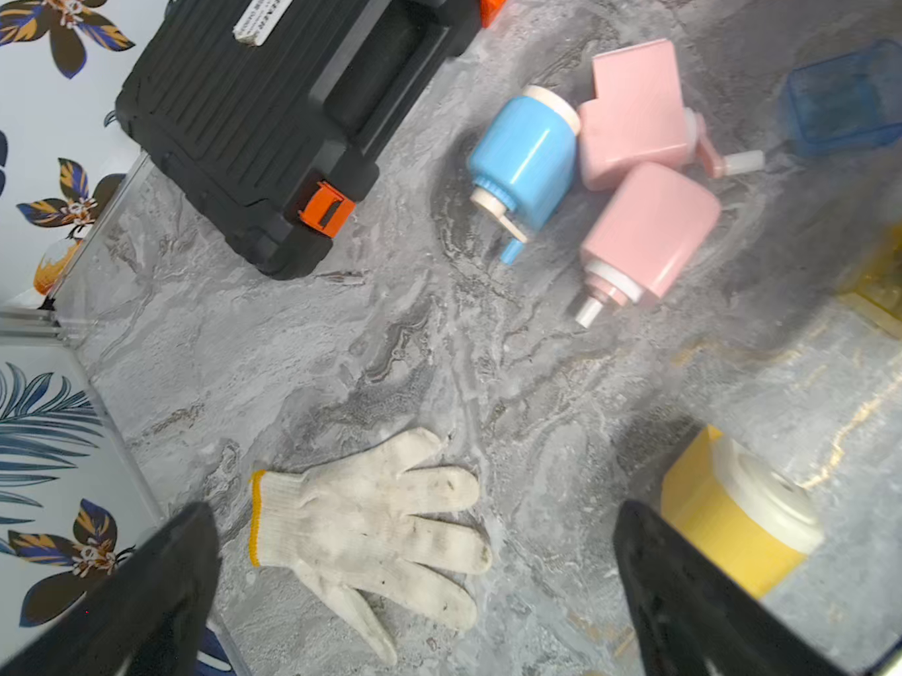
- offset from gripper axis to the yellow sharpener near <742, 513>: 6.2 in to the right, then 4.1 in down
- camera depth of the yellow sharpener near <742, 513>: 8.5 in
